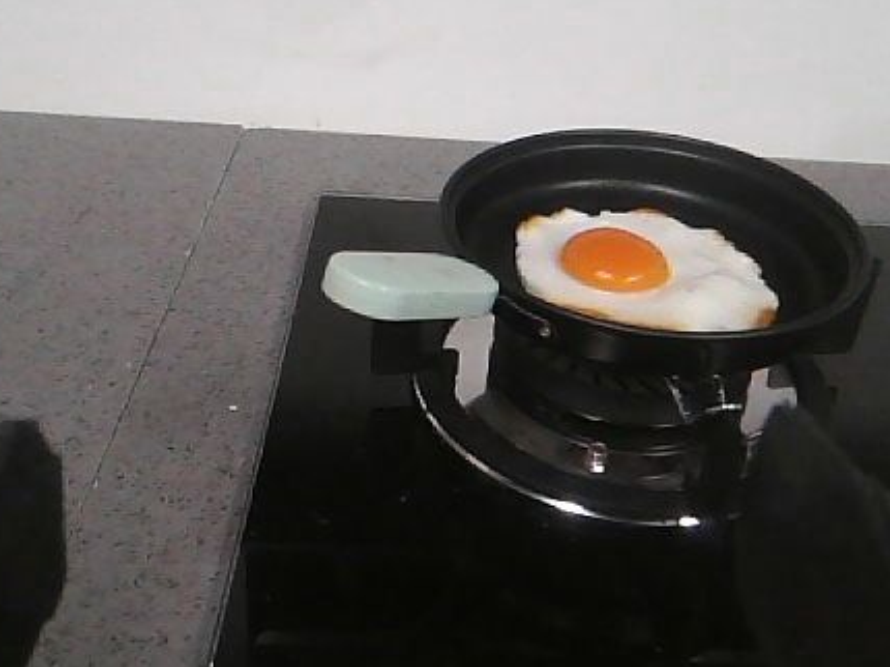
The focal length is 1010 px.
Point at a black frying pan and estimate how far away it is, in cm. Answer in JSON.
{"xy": [808, 245], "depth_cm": 42.2}
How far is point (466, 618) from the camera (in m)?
0.34
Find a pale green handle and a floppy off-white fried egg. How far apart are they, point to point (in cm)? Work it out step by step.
Pale green handle: at (375, 282), depth: about 29.2 cm
Floppy off-white fried egg: at (642, 270), depth: about 39.1 cm
Gap across the image: about 9.7 cm
Depth gap = 39.1 - 29.2 = 9.9 cm
Distance = sqrt(gap across the image^2 + depth gap^2) = sqrt(9.7^2 + 9.9^2) = 13.9 cm
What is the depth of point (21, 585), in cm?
9.1
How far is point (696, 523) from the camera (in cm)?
37.3
